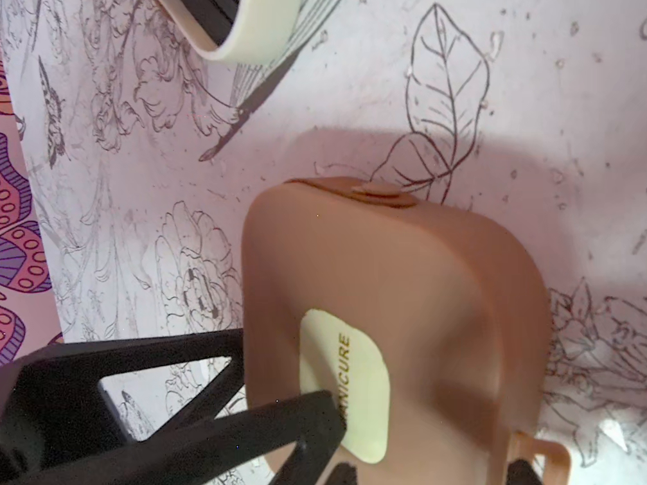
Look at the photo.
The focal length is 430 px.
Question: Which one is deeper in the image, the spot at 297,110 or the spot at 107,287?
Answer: the spot at 107,287

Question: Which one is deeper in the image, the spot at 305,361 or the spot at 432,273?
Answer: the spot at 305,361

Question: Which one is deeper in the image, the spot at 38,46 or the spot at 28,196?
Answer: the spot at 28,196

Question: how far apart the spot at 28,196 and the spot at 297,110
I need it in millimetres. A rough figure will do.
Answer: 557 millimetres

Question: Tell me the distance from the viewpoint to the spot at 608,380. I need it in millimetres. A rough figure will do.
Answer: 92 millimetres

